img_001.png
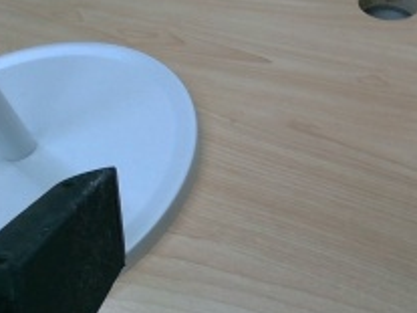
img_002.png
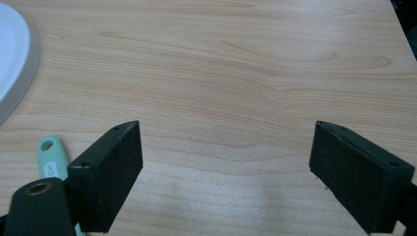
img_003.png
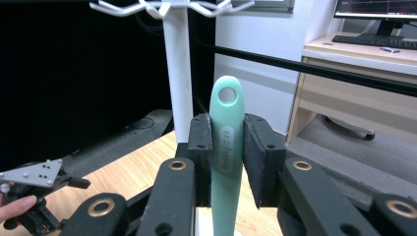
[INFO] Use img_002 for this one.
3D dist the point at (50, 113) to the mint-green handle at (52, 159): 4.5 centimeters
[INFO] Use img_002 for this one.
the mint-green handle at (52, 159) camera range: 13.4 centimeters
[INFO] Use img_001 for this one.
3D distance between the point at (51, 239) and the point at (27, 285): 0.8 centimeters
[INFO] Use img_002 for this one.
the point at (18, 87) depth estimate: 16.4 centimeters
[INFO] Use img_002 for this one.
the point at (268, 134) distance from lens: 14.6 centimeters
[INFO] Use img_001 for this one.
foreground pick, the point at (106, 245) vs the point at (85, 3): the point at (106, 245)
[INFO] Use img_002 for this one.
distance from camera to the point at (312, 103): 15.7 centimeters
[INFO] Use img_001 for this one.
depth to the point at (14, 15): 40.5 centimeters
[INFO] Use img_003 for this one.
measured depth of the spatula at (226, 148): 10.9 centimeters
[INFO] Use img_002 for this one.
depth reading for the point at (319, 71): 17.2 centimeters
